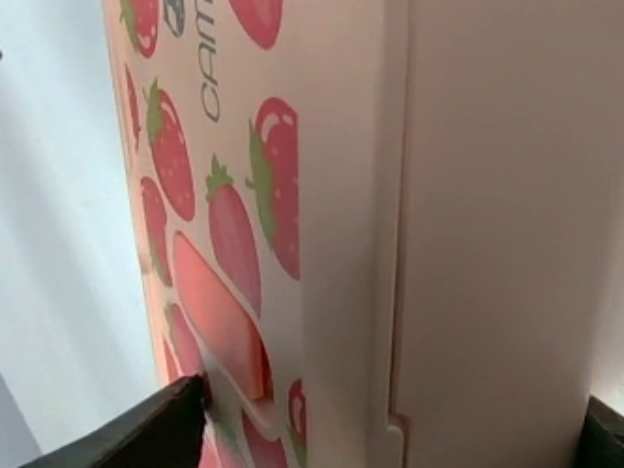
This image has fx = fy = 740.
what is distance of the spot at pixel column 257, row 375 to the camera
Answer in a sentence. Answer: From the lens, the spot at pixel column 257, row 375 is about 0.110 meters away.
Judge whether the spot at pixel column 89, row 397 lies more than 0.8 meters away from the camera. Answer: Nope.
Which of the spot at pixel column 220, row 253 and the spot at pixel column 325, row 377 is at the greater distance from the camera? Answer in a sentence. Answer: Between the spot at pixel column 325, row 377 and the spot at pixel column 220, row 253, the one that lies farther from the camera is the spot at pixel column 220, row 253.
